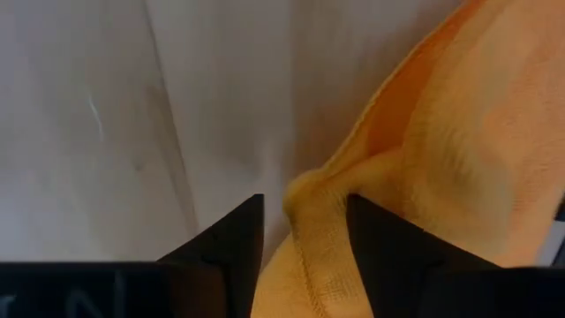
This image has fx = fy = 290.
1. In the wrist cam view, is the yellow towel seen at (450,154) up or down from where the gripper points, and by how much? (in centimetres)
2.4 cm up
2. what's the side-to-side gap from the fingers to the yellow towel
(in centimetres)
4.9 cm to the right
